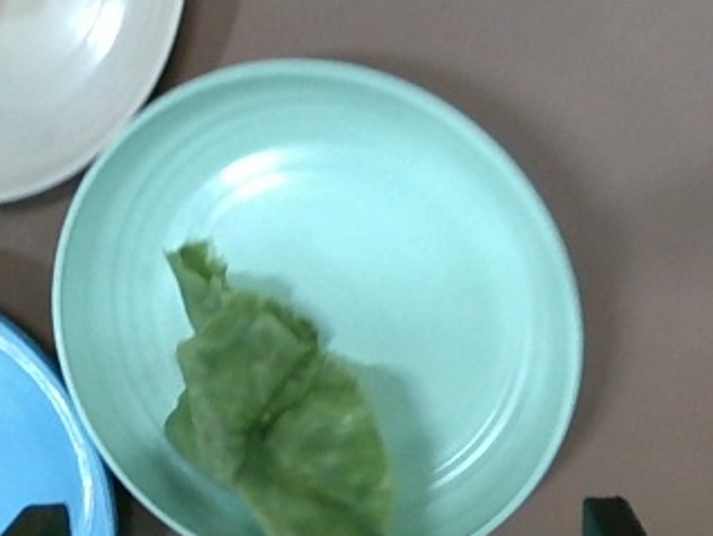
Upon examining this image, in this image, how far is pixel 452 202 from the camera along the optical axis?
0.307m

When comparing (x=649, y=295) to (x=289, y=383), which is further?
(x=289, y=383)

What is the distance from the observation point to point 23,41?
332 mm

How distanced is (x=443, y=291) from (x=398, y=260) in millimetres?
20

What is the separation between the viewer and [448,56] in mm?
302

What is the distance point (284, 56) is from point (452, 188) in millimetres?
79

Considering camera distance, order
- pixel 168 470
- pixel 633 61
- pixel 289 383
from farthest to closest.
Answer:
pixel 168 470 > pixel 289 383 > pixel 633 61

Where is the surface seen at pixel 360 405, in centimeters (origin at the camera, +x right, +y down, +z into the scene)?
(0.2, 5.0, 32.1)

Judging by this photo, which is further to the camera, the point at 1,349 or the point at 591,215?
the point at 1,349

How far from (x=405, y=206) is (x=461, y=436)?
9.1 cm

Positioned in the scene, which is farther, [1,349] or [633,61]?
[1,349]

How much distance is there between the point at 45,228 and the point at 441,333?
0.167 meters

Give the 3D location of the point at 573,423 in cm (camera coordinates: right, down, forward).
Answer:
(8.2, 5.8, 33.0)

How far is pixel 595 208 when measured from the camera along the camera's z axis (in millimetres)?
306

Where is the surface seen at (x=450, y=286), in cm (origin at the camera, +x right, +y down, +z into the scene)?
(3.5, 0.7, 31.8)

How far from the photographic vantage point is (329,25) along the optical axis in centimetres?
30.8

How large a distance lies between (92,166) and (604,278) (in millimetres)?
189

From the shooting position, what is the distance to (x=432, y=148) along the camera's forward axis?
0.298m

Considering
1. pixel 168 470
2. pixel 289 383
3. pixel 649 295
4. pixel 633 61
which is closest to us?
pixel 633 61

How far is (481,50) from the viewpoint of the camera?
0.981 feet

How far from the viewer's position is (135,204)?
32.8 cm

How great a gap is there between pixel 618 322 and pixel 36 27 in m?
0.246

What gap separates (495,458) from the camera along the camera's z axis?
0.325 metres
